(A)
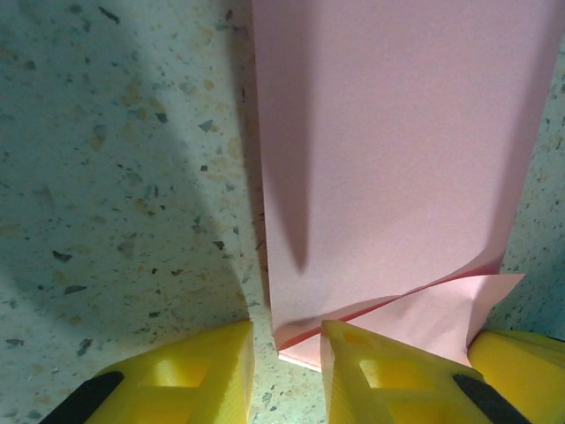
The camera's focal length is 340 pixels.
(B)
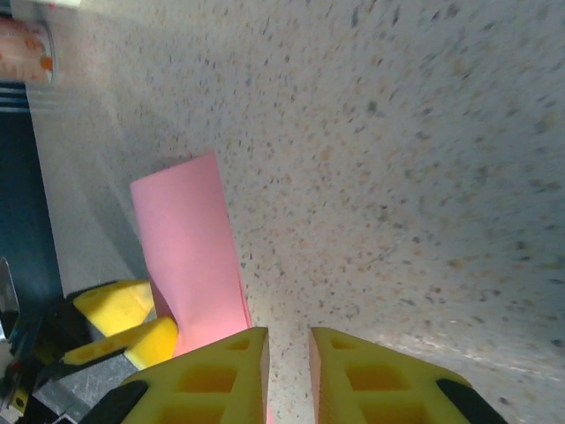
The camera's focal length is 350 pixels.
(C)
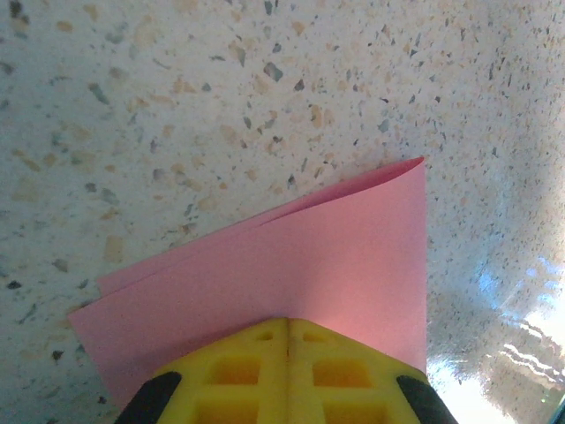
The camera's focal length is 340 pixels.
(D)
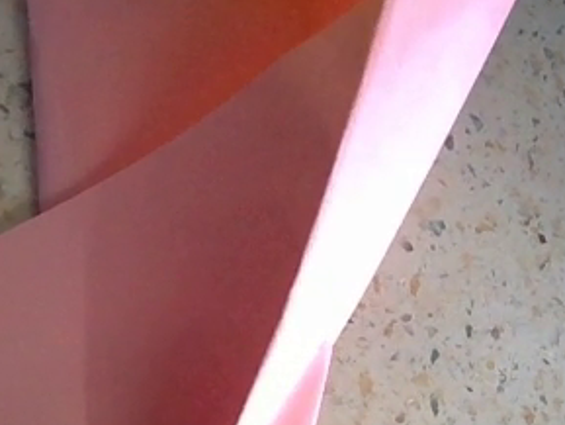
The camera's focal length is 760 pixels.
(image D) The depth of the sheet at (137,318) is nine centimetres.
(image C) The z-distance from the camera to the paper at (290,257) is nine centimetres.
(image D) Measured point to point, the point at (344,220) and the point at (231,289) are two centimetres apart.
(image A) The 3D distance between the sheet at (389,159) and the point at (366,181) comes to one centimetre.
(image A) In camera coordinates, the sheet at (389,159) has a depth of nine centimetres.
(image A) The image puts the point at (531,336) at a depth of fifteen centimetres.
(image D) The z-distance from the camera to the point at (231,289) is nine centimetres.
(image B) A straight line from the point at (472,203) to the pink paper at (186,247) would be seventeen centimetres long.
